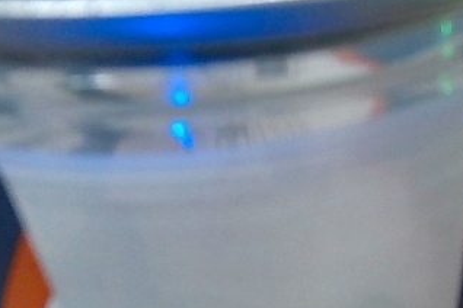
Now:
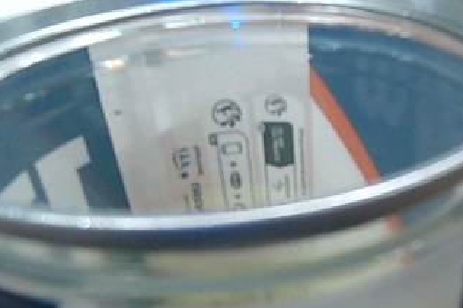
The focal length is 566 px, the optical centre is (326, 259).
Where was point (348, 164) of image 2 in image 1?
hidden
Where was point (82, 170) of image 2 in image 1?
hidden
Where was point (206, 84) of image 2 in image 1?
hidden
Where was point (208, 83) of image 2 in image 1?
hidden
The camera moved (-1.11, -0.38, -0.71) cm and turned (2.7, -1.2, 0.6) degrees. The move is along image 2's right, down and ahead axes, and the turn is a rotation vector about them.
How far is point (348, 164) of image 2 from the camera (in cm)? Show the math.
In image 1: hidden, so can't triangulate
Estimated depth: about 17.3 cm
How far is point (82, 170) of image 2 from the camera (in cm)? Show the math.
In image 1: hidden, so can't triangulate
Estimated depth: about 15.2 cm
